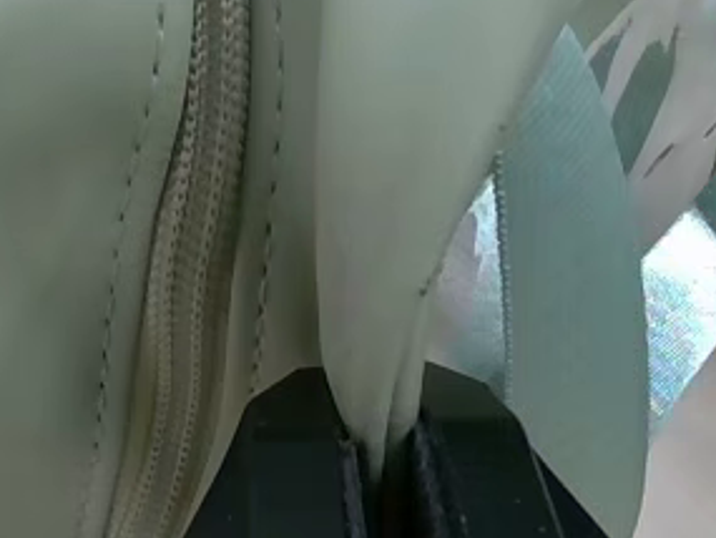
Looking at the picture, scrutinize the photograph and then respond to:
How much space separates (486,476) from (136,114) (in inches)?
1.96

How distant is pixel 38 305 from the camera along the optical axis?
4.08 inches

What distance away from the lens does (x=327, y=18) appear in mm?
89

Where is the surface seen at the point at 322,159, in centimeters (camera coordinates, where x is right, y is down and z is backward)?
(-0.3, -0.9, -8.8)

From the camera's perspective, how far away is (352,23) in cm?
8.7

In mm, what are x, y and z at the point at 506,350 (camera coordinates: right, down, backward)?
(16, 9, -113)

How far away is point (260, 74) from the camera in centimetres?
9.7

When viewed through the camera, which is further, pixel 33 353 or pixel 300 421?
pixel 33 353

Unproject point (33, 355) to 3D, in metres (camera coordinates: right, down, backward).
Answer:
(-0.035, 0.009, -0.105)

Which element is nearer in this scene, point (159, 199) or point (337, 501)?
point (337, 501)

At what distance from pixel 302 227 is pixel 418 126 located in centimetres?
2.1

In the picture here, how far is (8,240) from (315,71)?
0.036 meters

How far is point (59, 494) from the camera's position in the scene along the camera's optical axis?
11.1 cm

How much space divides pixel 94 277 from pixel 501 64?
4.7 centimetres

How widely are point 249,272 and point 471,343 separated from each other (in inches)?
1.00

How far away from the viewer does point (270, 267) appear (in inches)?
4.01

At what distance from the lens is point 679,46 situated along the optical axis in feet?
0.575

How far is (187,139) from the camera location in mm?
98

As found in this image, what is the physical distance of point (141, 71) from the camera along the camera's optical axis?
0.096 m

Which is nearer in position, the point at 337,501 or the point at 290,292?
the point at 337,501
